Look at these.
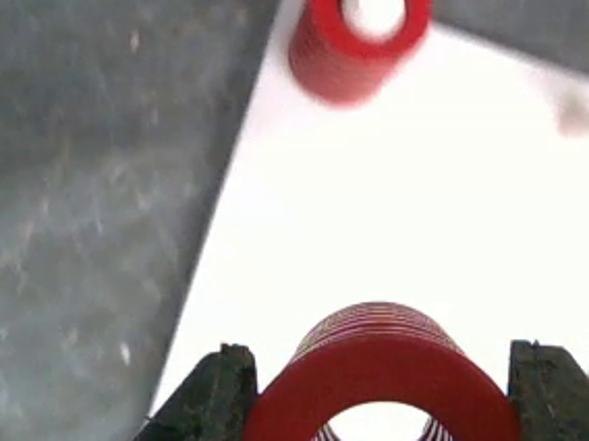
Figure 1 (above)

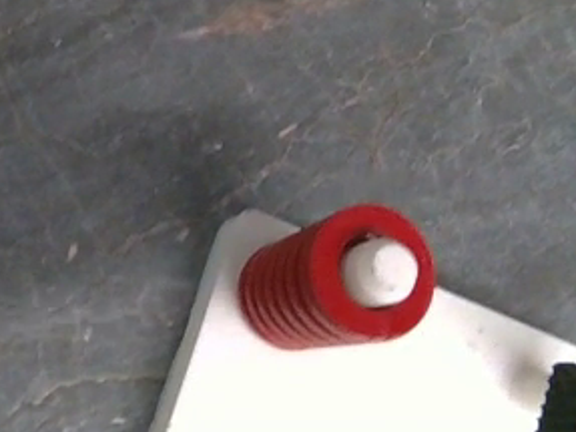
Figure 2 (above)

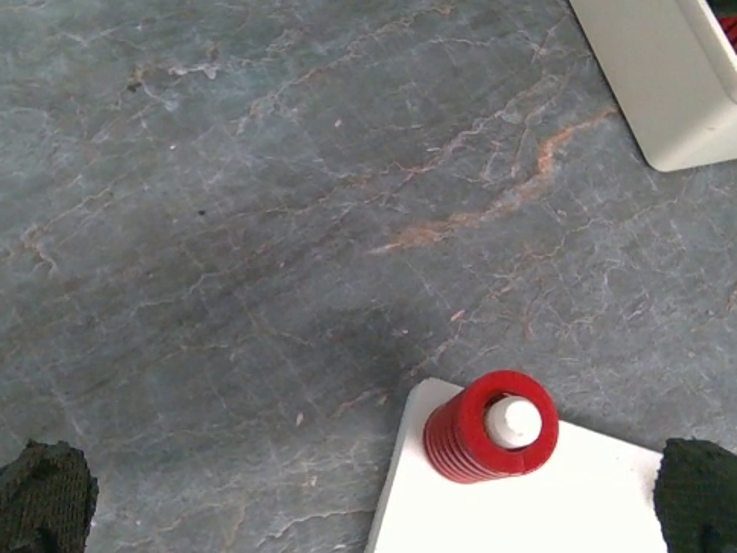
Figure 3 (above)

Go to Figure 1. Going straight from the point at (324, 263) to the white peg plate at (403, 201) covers 3.0cm.
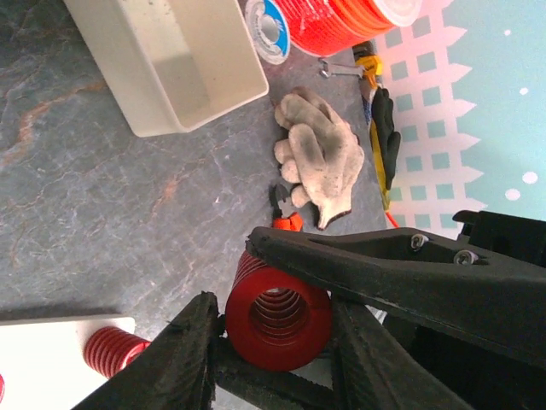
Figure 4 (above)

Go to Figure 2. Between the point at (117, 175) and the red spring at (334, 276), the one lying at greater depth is the point at (117, 175).
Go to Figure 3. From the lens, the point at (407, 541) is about 20.2cm away.
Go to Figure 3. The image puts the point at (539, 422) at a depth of 16.4cm.
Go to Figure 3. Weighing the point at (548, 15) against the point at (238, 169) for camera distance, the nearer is the point at (238, 169).
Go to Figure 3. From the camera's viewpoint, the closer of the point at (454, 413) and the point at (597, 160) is the point at (454, 413).
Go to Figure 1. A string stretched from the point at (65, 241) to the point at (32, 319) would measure 2.4cm.
